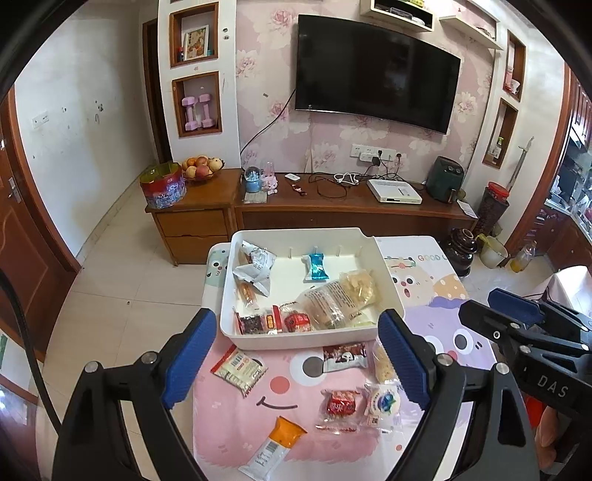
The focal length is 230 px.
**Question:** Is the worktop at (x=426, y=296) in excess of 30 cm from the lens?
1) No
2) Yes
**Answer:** 2

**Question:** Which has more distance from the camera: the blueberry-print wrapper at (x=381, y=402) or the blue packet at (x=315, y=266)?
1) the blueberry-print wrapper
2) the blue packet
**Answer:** 2

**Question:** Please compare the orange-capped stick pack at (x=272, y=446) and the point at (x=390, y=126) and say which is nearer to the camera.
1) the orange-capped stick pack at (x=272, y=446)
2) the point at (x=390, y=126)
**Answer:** 1

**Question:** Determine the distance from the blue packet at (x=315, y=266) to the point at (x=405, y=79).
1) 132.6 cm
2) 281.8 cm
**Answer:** 1

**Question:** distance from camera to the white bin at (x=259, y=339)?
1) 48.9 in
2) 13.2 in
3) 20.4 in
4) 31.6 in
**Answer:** 2

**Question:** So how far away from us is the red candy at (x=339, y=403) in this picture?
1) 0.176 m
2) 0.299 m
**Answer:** 2

